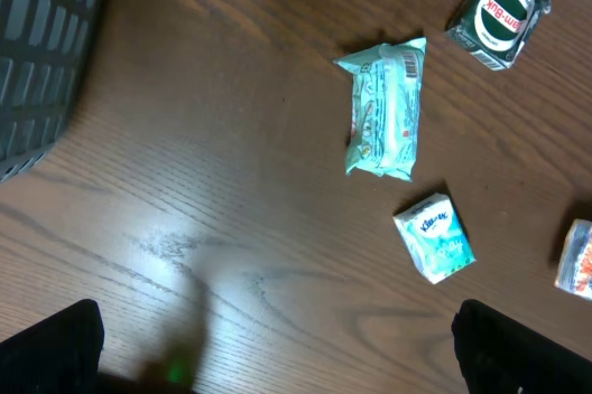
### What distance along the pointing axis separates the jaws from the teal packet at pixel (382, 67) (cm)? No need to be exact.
24 cm.

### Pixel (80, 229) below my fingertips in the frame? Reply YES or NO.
NO.

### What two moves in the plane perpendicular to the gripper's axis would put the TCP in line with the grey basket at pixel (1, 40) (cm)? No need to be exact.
13 cm left and 6 cm up.

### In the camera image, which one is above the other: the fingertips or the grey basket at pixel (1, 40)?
The grey basket at pixel (1, 40).

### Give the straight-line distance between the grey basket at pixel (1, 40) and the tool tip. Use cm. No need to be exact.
18 cm.

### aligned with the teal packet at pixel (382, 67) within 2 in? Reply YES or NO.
NO.

